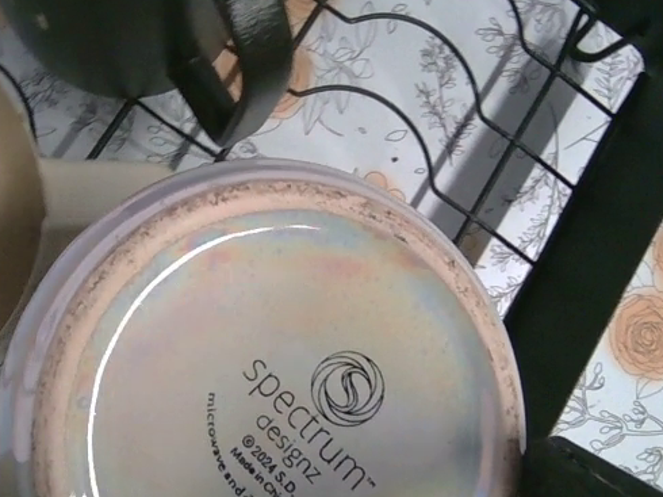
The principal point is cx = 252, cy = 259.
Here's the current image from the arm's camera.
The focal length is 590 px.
Measured from the gripper fingertips, where does the mug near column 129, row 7 sit? Use cm and the camera axes x right, y down, z forward, and give x, y, z. (-3.3, -9.8, 5.2)
